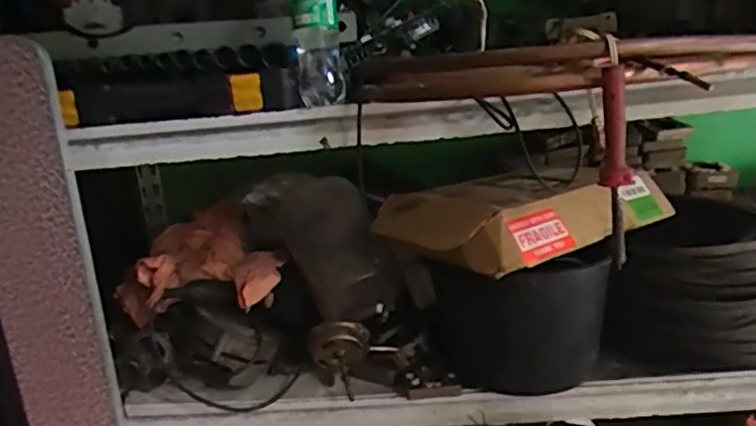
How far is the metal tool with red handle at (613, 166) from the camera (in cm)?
56.0
